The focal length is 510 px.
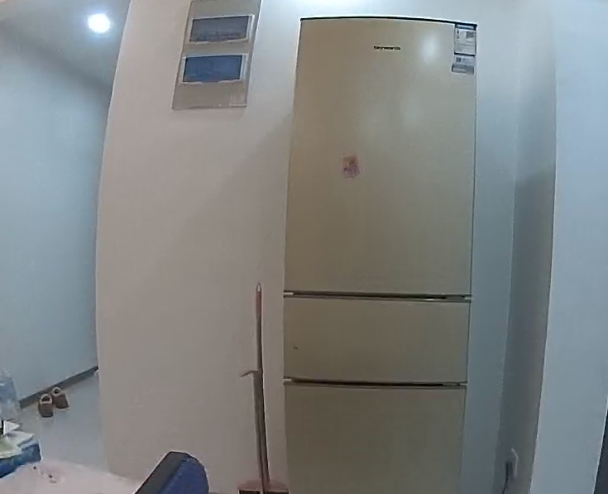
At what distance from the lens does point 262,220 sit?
6.304 feet

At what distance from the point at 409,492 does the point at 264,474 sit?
0.548 m

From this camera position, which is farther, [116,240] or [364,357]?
[116,240]

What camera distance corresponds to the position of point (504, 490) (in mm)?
1610

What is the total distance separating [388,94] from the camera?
1.380m

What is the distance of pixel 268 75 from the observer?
194.7 centimetres

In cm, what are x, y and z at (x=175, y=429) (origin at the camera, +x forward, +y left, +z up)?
(195.3, 55.3, -72.2)

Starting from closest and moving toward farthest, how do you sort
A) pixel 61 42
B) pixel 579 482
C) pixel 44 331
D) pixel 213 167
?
pixel 579 482, pixel 213 167, pixel 61 42, pixel 44 331

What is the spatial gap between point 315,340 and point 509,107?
118.0cm

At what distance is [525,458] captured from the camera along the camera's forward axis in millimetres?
1429

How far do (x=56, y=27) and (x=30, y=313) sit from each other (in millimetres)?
1881

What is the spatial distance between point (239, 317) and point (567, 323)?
1.174 metres

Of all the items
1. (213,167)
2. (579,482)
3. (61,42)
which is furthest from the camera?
(61,42)

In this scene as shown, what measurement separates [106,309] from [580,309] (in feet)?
5.909

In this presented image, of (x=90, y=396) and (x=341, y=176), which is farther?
(x=90, y=396)

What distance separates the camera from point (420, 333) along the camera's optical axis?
4.415ft

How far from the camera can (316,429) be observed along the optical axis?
4.522ft

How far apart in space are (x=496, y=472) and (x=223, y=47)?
2031mm

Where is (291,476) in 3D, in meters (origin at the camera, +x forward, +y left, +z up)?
(1.396, 0.058, -0.667)

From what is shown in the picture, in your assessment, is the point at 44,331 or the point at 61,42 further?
the point at 44,331

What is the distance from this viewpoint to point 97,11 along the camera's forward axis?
8.654 ft

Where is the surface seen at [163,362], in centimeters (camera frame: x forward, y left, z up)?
(197.0, 58.2, -44.6)

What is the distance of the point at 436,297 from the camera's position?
1343 millimetres
